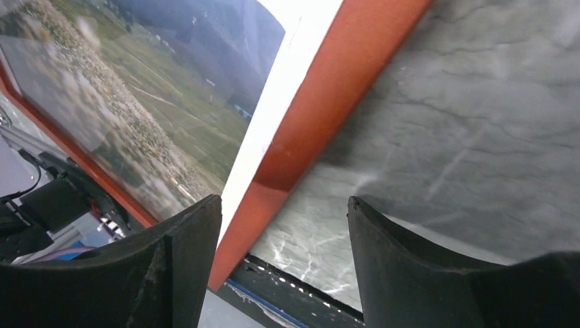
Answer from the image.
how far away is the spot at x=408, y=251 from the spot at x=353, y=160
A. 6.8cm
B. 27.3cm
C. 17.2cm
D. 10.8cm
A
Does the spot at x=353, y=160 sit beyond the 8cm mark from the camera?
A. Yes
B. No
A
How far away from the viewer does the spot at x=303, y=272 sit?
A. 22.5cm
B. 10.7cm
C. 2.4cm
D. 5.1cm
A
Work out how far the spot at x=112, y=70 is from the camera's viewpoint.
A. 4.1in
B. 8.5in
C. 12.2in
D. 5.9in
B
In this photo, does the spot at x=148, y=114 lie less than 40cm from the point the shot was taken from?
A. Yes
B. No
A
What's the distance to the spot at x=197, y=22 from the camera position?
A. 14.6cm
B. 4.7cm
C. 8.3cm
A
